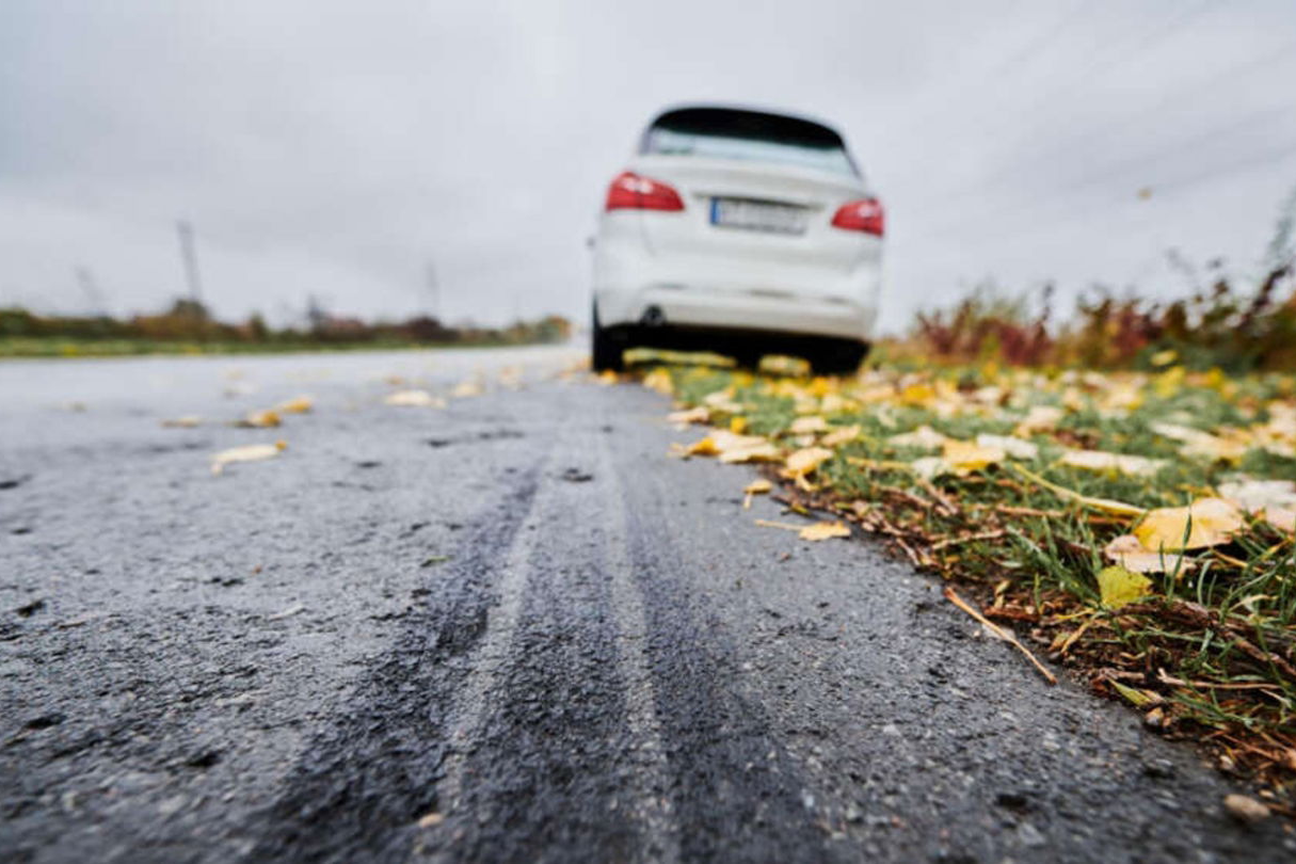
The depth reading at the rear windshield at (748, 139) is 4.15 meters.
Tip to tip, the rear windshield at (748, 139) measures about 1.26 meters.
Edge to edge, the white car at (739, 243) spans 1.64 meters.
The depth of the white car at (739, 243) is 3.70 meters.
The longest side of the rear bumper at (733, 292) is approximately 1.59 meters.
